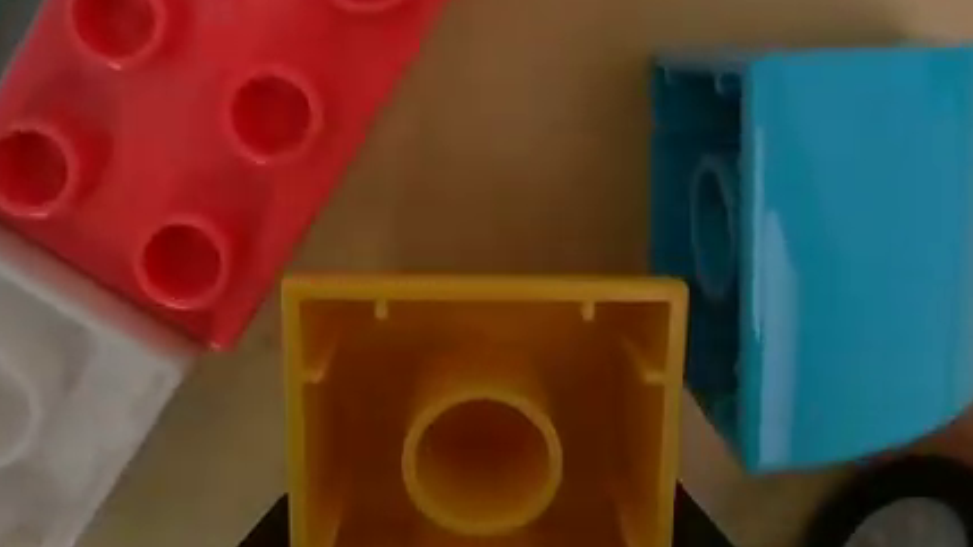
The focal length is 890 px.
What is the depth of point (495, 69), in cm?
10.0
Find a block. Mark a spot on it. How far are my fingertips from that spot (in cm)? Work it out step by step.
Where the fingertips would meet: pixel (479, 536), depth ≈ 9.5 cm
Block: pixel (484, 423), depth ≈ 8.0 cm
Forward = object depth - fingertip depth = 8.0 - 9.5 = -1.5 cm
Right of the fingertips ≈ 0.0 cm
Down from the fingertips ≈ -1.6 cm
Straight-line distance = √(forward² + right² + down²) = √((-1.5)² + 0.0² + (-1.6)²) = 2.2 cm
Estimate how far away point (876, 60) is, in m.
0.072
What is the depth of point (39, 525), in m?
0.089
